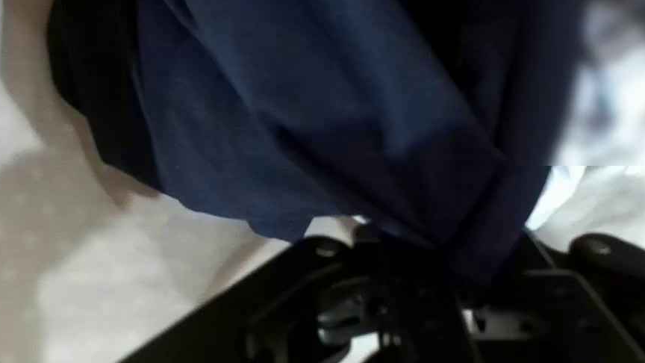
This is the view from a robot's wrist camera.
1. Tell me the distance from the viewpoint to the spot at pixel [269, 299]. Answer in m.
0.104
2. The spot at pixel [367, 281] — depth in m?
0.120
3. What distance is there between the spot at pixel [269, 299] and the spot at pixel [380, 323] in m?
0.030
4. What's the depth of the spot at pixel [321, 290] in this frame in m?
0.113
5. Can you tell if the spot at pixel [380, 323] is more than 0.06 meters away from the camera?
yes
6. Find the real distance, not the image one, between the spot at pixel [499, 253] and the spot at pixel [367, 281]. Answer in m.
0.029
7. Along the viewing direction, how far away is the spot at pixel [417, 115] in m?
0.117
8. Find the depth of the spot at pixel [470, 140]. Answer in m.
0.117
